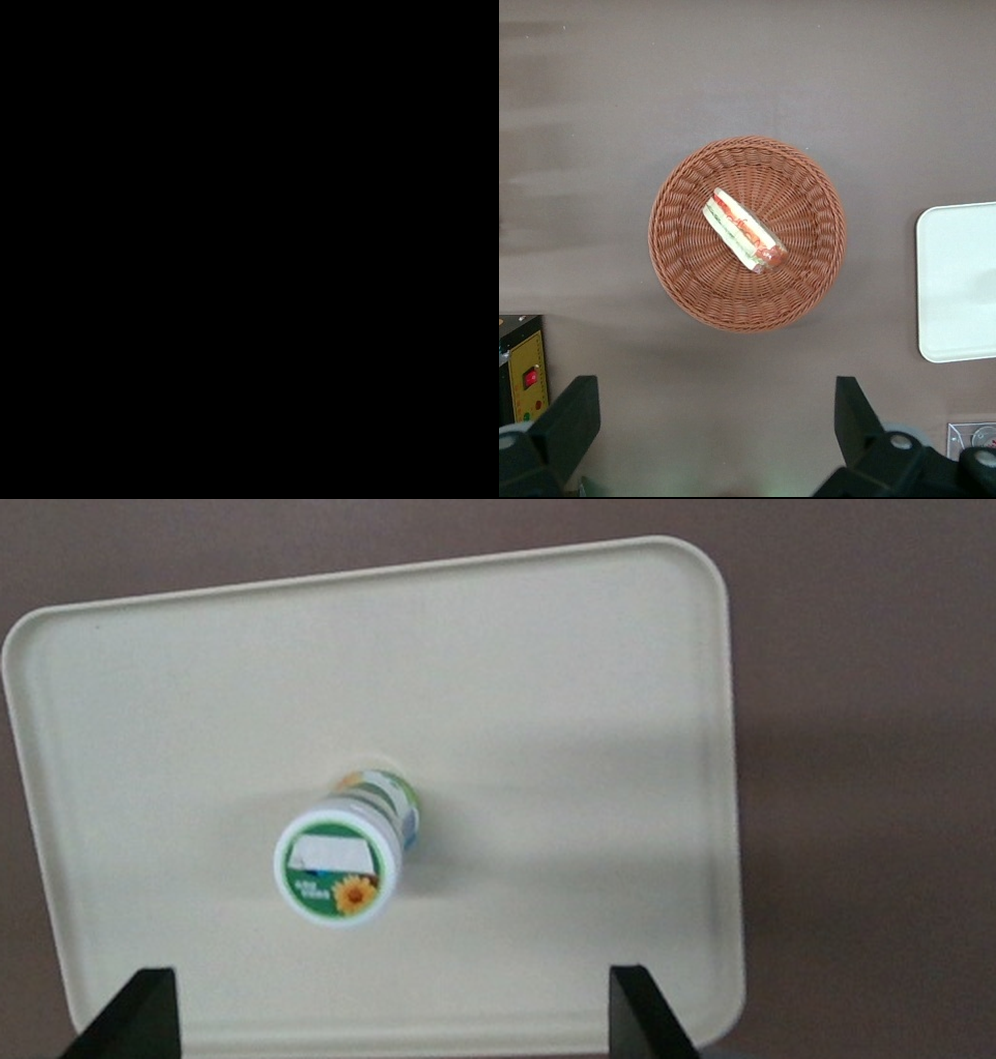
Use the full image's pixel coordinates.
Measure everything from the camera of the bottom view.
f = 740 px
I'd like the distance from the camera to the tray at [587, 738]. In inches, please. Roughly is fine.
15

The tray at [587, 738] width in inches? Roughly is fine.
11

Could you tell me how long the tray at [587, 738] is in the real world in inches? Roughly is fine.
15

